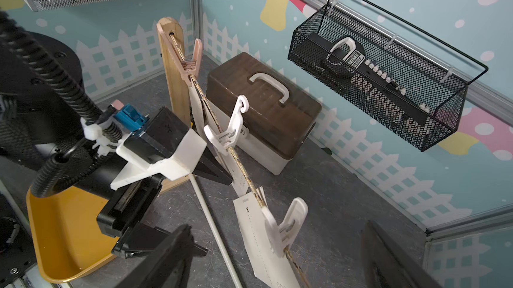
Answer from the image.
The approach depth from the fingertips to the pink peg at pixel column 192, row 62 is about 17 cm.
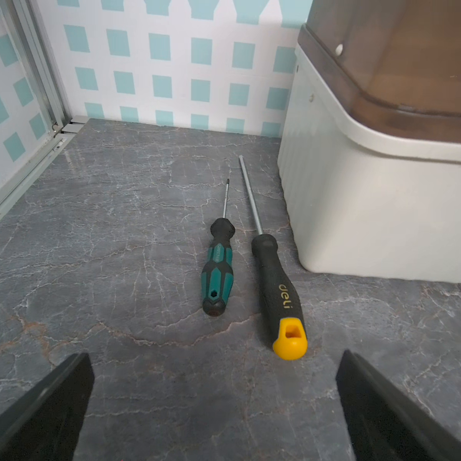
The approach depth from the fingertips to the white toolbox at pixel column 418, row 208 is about 9 cm.
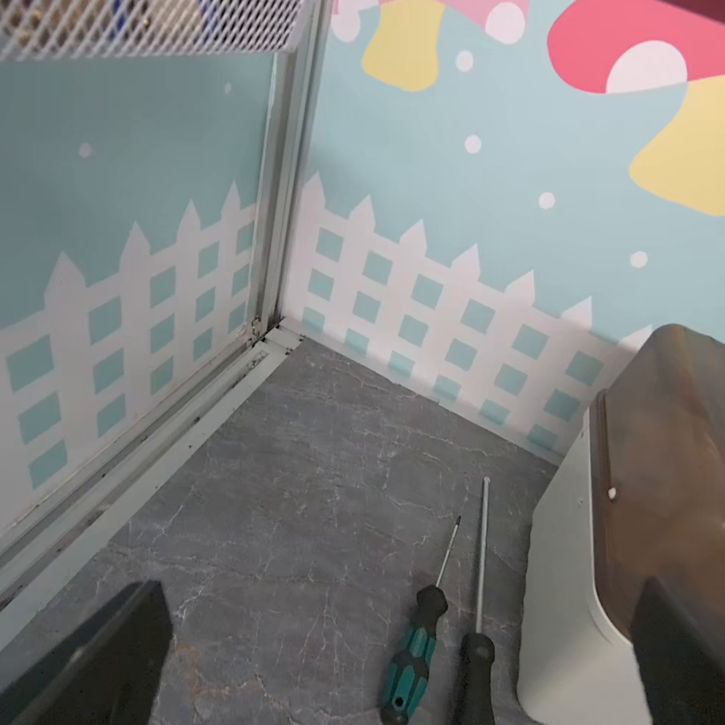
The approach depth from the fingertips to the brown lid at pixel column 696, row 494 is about 10 cm.
